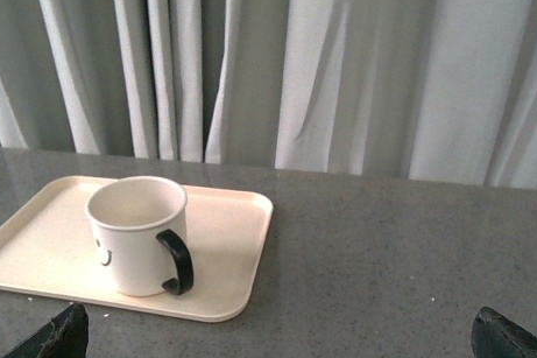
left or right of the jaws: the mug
Left.
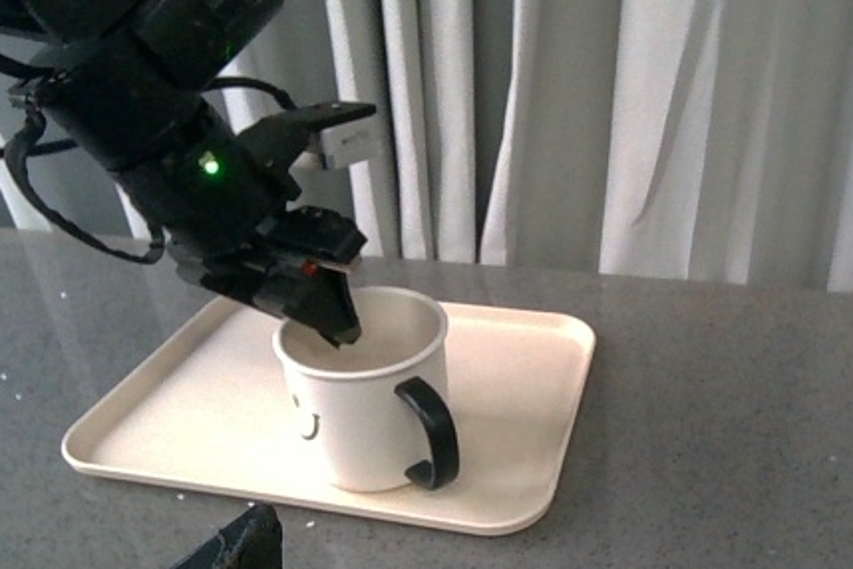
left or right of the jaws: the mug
Left.
